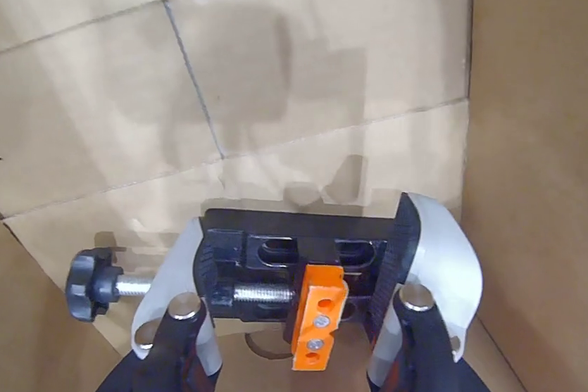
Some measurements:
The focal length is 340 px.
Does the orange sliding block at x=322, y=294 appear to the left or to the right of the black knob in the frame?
Right

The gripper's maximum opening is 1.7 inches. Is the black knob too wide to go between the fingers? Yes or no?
No

